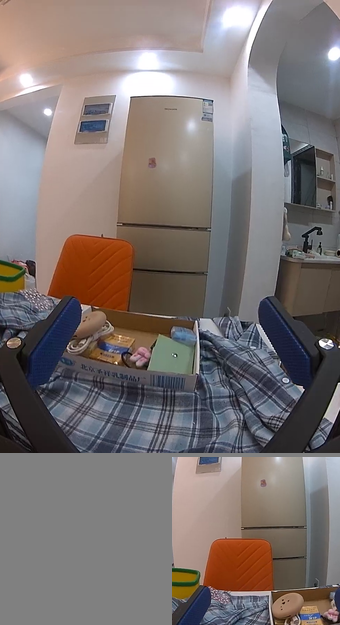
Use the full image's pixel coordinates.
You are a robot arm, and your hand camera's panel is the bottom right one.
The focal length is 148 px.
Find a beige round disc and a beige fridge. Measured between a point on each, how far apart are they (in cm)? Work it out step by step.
Beige round disc: at (288, 605), depth ≈ 31.2 cm
Beige fridge: at (273, 498), depth ≈ 109.9 cm
Gap across the image ≈ 48.5 cm
Depth gap = 109.9 − 31.2 = 78.7 cm
Straight-line distance = √(gap across the image² + depth gap²) = √(48.5² + 78.7²) = 92.4 cm
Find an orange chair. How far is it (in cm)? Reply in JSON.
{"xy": [239, 566], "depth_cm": 71.8}
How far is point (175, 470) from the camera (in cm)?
140.0
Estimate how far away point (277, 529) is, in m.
1.126
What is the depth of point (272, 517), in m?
1.112
